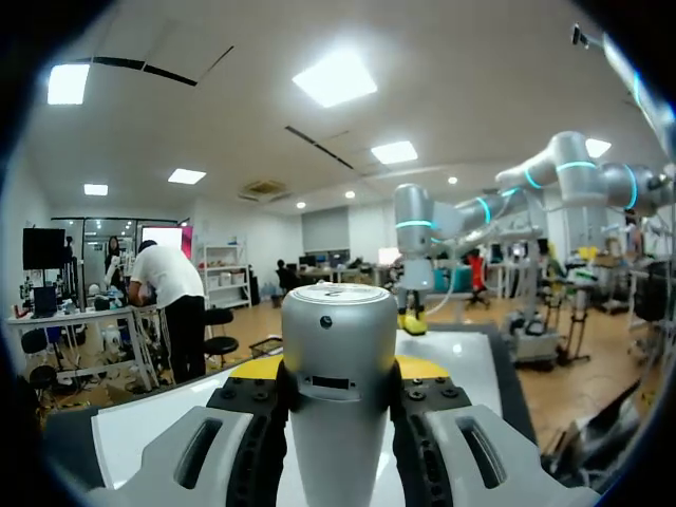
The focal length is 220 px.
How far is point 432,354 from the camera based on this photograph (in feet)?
1.725

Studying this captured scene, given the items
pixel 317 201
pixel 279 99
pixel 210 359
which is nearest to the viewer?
pixel 279 99

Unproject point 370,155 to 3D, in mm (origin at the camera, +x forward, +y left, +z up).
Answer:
(3267, -422, 1680)

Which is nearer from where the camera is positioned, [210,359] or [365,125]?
[210,359]

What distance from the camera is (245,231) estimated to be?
5133 millimetres

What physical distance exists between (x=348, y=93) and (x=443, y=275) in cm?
184.9

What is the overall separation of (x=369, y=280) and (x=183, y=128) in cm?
369.5

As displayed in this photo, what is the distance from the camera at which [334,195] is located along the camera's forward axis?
198.84 inches

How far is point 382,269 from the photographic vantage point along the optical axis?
485.6cm

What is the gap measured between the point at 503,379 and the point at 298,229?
6.173 metres

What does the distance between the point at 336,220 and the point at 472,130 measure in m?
4.011

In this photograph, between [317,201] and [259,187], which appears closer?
[259,187]

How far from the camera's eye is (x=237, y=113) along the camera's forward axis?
71.99 inches

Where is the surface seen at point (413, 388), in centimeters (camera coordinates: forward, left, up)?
(7.3, -2.7, -4.8)

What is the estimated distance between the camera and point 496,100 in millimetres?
1516

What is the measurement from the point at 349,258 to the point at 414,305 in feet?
16.234

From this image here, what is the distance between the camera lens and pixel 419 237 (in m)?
0.555

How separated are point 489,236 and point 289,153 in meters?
2.850

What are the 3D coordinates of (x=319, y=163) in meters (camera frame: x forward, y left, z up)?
(3.437, 0.398, 1.624)

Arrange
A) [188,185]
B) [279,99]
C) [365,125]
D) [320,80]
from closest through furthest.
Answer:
[320,80], [279,99], [365,125], [188,185]

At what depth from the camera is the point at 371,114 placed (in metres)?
2.153

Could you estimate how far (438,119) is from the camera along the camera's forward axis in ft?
7.068
